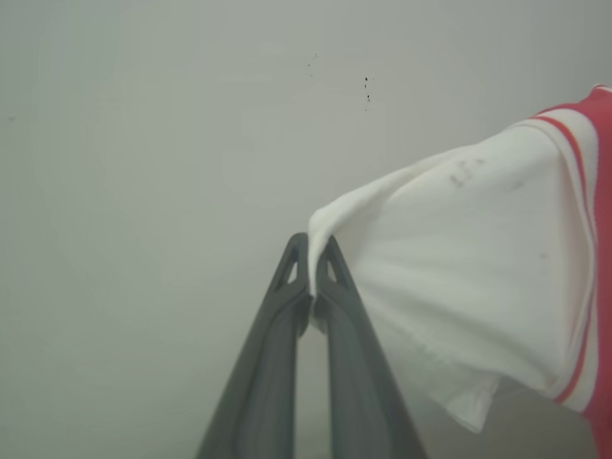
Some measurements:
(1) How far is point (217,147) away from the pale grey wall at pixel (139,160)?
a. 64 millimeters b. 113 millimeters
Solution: b
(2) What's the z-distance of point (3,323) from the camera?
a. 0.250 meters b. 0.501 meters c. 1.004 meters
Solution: b
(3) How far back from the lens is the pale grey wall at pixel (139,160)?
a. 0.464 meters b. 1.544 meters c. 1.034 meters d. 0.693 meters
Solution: a
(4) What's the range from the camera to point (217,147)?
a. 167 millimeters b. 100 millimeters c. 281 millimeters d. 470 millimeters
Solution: d
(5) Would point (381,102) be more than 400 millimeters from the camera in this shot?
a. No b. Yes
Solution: b
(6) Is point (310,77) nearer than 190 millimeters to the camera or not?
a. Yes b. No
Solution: b
